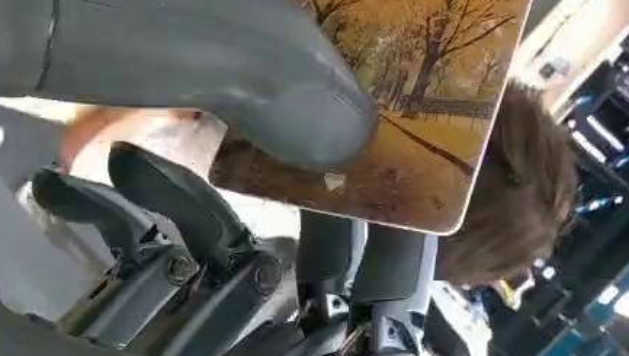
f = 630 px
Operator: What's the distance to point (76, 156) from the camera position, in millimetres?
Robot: Around 638 millimetres.
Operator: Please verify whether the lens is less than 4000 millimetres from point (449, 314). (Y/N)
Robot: Y.
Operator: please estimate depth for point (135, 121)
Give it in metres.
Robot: Somewhere near 0.657 metres.
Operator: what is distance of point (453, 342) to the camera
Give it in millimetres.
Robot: Looks like 1831 millimetres.
